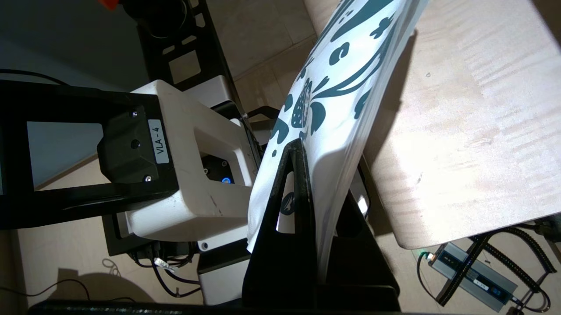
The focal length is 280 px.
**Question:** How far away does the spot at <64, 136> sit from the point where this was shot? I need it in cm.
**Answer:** approx. 127 cm

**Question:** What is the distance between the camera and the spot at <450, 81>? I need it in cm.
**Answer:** approx. 30 cm

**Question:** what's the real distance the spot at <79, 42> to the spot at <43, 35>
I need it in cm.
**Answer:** approx. 9 cm

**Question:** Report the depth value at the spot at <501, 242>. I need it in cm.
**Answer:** approx. 87 cm

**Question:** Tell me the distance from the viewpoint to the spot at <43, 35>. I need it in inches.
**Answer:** approx. 31 in

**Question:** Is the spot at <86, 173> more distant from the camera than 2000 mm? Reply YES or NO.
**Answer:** NO

